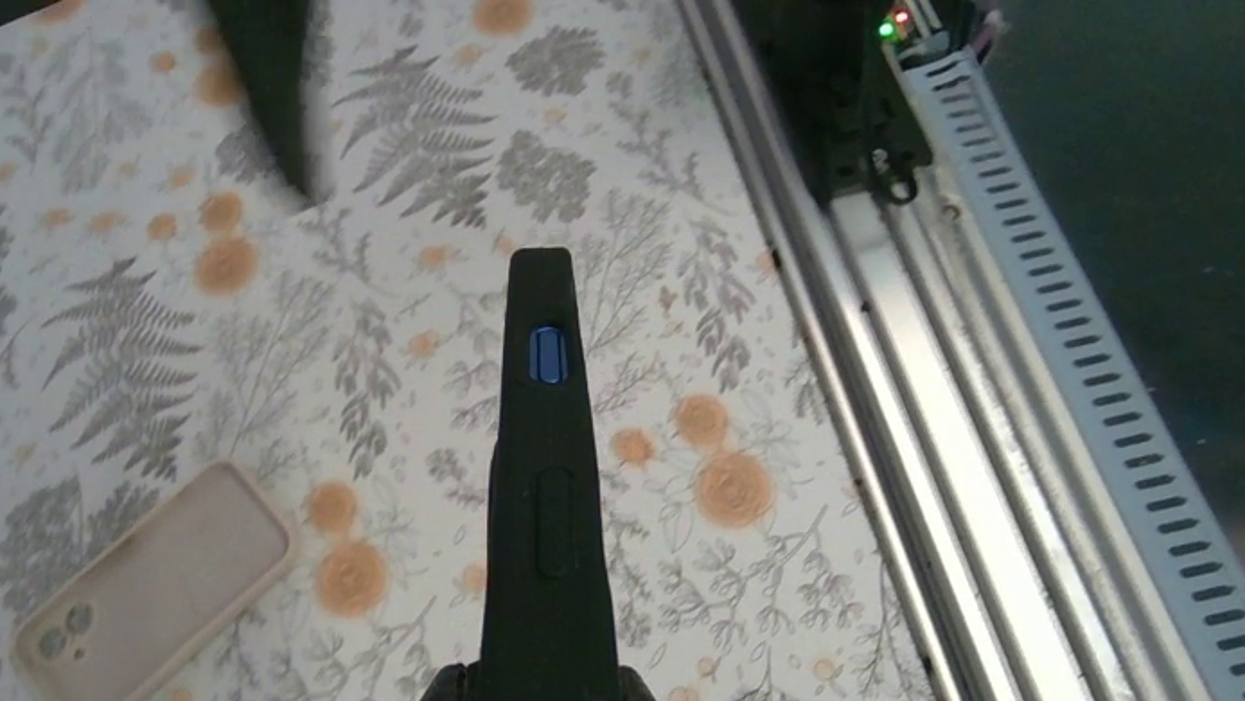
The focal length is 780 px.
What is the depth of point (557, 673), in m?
0.070
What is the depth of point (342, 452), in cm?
43.0
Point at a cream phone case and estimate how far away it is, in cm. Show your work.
Location: (193, 565)
Edges: (39, 700), (264, 501)
Size in pixels = √((264 - 39)² + (700 - 501)²) = 300 px
True size ≈ 15.2 cm
Depth = focal length × true size / size in pixels = 780 × 15.2 / 300 = 39.5 cm
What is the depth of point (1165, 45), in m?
0.453
